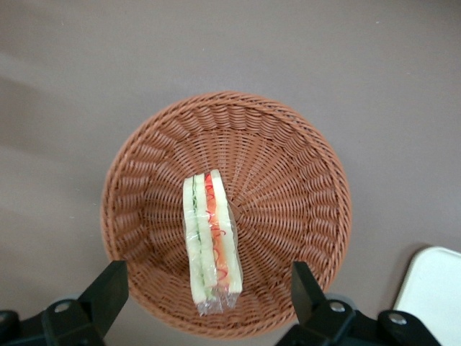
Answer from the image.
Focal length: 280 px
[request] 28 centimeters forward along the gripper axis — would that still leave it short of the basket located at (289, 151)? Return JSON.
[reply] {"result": false}
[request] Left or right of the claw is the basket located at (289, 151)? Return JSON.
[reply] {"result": "right"}
